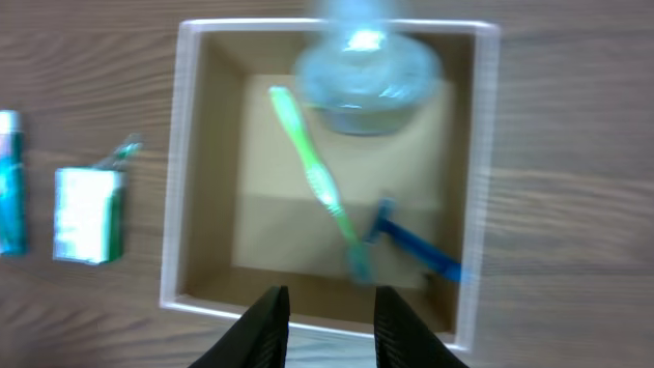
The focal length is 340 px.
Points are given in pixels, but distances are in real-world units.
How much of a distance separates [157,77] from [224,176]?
13.9 cm

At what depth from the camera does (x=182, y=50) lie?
32.6cm

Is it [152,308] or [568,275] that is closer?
[568,275]

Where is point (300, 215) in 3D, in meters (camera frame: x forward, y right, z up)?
(0.306, -0.024, -0.028)

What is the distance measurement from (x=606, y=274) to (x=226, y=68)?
34.6cm

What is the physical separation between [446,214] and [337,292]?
110 mm

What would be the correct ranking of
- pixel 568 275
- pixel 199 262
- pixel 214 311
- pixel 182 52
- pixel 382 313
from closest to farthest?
pixel 382 313, pixel 214 311, pixel 199 262, pixel 568 275, pixel 182 52

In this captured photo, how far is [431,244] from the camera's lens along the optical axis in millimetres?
289

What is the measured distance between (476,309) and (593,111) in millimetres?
189

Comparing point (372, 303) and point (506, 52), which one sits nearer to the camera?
point (372, 303)

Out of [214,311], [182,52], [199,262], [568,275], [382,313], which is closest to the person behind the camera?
[382,313]

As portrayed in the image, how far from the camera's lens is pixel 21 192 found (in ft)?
1.13

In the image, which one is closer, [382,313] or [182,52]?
[382,313]

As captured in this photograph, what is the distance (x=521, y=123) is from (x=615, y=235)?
0.12 m

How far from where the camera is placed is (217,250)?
277 millimetres

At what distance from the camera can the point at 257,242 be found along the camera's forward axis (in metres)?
0.31

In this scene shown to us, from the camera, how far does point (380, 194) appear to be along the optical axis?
29.6cm

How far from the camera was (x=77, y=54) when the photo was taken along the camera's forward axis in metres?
0.34

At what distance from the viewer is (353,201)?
0.981 ft

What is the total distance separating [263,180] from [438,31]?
0.624 ft

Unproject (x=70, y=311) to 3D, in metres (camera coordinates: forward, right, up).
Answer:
(0.340, -0.262, -0.131)

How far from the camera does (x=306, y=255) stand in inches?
12.00

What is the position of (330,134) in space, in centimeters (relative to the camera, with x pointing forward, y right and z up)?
(30.3, 0.3, 4.5)
